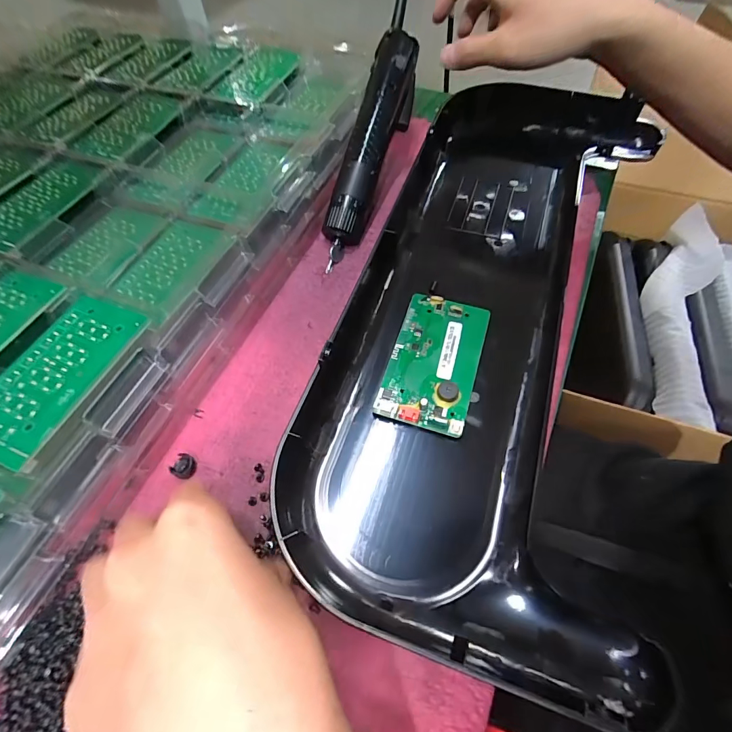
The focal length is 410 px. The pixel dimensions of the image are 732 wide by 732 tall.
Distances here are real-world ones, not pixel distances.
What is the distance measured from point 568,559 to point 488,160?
41.6cm

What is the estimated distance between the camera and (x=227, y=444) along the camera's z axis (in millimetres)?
271

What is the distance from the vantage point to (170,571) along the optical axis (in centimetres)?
13.2

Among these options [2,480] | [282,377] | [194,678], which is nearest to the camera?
[194,678]

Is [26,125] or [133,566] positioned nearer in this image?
[133,566]

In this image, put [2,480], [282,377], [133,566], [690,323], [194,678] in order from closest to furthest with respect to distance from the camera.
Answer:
[194,678] < [133,566] < [2,480] < [282,377] < [690,323]

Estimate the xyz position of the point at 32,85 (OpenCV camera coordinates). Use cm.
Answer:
(-35.7, -30.1, 43.7)

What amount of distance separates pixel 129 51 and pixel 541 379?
59.8 cm

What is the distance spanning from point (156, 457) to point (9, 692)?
0.127 meters

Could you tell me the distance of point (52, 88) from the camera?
0.428m

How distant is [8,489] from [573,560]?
445mm

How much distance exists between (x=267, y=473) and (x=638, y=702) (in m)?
0.216

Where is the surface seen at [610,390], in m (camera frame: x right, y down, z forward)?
(0.372, 0.037, 0.621)

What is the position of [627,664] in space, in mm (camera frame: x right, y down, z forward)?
(122, 139, 191)

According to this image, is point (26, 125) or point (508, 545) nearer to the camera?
point (508, 545)

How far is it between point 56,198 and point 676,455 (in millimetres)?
713

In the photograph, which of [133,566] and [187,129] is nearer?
[133,566]

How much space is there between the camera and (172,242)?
314 mm

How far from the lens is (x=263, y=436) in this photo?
273mm

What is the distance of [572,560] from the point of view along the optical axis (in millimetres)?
395

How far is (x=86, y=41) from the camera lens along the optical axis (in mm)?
498

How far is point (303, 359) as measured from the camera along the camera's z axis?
302mm

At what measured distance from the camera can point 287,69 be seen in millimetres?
437
